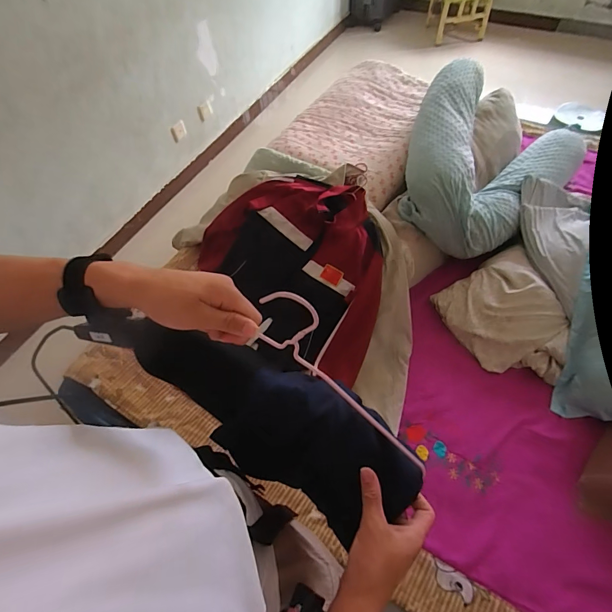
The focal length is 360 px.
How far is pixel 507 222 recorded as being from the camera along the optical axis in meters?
1.11

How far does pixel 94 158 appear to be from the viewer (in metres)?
1.73

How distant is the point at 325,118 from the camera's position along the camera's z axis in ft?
4.94

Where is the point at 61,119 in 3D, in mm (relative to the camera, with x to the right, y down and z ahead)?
(-1050, -801, 1552)

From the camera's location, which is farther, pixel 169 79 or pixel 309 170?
pixel 169 79

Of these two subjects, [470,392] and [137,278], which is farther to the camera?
[470,392]

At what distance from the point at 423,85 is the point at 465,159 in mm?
725

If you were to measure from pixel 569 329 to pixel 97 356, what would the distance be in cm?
141.9

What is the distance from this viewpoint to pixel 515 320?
1.04m

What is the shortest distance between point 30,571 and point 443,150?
1.25 metres

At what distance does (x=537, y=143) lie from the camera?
1.35m

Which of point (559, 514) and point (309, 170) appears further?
point (309, 170)

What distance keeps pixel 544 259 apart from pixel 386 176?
580 millimetres

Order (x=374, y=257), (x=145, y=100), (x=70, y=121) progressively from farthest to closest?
(x=145, y=100) > (x=70, y=121) > (x=374, y=257)

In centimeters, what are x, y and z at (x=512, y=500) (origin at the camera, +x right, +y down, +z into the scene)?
(50.1, 47.0, 87.5)

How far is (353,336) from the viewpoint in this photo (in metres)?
1.03

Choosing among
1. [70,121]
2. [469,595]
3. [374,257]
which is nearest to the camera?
[469,595]

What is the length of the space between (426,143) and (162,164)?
58.98 inches

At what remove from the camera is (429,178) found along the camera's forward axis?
1103mm

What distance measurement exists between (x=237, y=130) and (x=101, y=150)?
0.99 meters

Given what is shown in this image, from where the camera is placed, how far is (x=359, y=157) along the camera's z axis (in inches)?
54.00

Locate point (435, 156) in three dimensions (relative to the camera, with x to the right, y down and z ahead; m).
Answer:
(0.401, -0.464, 1.121)

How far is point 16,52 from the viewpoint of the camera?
1315 mm
